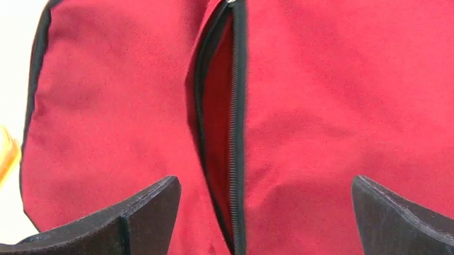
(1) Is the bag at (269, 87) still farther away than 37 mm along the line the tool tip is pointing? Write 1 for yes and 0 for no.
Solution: 1
